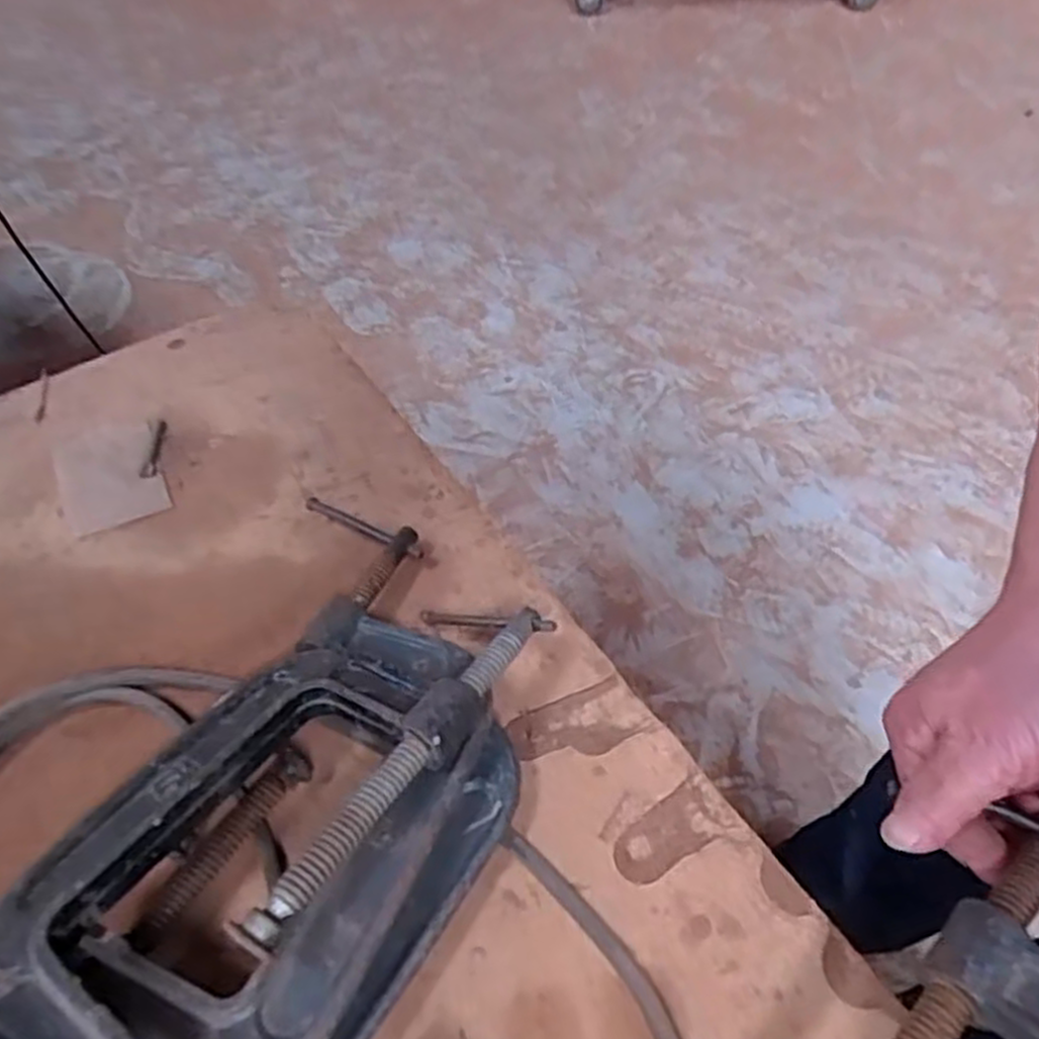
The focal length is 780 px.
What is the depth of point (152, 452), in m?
0.518
